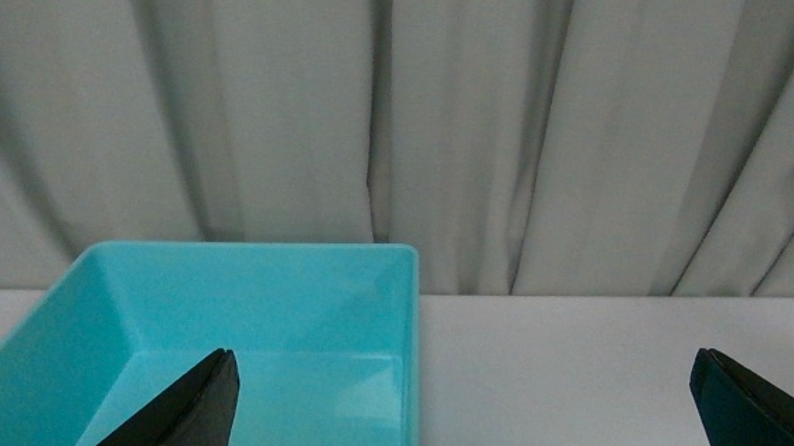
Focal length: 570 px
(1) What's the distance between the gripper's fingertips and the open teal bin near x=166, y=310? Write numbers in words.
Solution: thirty-nine centimetres
